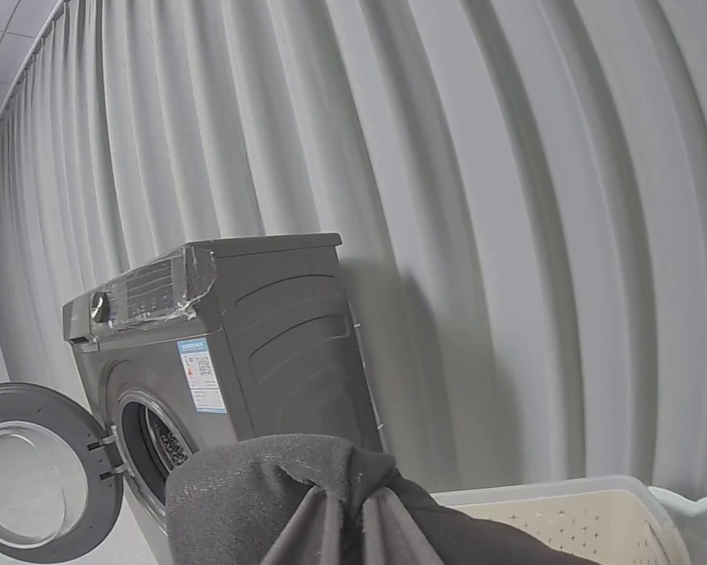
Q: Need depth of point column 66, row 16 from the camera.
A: Roughly 162 centimeters
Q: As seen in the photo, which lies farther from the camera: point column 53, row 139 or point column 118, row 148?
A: Point column 53, row 139
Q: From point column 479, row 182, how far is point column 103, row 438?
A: Roughly 107 centimeters
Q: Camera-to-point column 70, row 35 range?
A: Roughly 156 centimeters
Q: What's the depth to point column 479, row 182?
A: Roughly 81 centimeters
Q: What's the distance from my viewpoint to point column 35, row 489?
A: Roughly 57 centimeters
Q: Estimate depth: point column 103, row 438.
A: Roughly 68 centimeters
